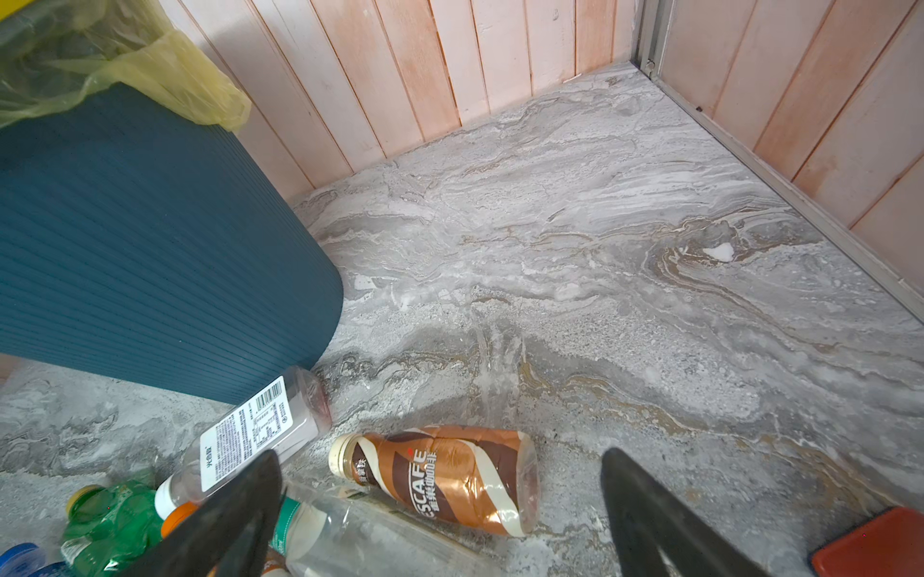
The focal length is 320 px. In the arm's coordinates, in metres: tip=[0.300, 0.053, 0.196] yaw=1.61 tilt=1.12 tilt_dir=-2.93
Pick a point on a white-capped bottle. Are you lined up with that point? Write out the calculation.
White-capped bottle: at (284, 417)
Going straight down, the gripper lands at: (507, 496)
Offset right in the image ≈ -0.193 m
Offset up in the image ≈ 0.064 m
Image right, in the arm's axes = (cos(yaw), sin(yaw)) = (cos(1.61), sin(1.61)) = (-0.039, 0.999)
Image up, in the arm's axes = (-sin(yaw), cos(yaw)) = (-0.999, -0.039)
Move = offset right × image right + offset up × image up = -0.193 × (-0.039, 0.999) + 0.064 × (-0.999, -0.039) = (-0.056, -0.195) m
Target = tip + move = (0.300, 0.053) + (-0.056, -0.195) = (0.244, -0.142) m
Distance to move = √((-0.056)² + (-0.195)²) = 0.203 m
Lined up (within 0.02 m)? 0.203 ≥ 0.02, so no
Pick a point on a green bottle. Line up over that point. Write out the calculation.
Green bottle: at (113, 521)
Going straight down, the gripper lands at: (507, 496)
Offset right in the image ≈ -0.365 m
Offset up in the image ≈ -0.007 m
Image right, in the arm's axes = (cos(yaw), sin(yaw)) = (cos(1.61), sin(1.61)) = (-0.039, 0.999)
Image up, in the arm's axes = (-sin(yaw), cos(yaw)) = (-0.999, -0.039)
Move = offset right × image right + offset up × image up = -0.365 × (-0.039, 0.999) + (-0.007) × (-0.999, -0.039) = (0.021, -0.364) m
Target = tip + move = (0.300, 0.053) + (0.021, -0.364) = (0.321, -0.311) m
Distance to move = √(0.021² + (-0.364)²) = 0.365 m
Already lined up (within 0.02 m)? 0.365 ≥ 0.02, so no
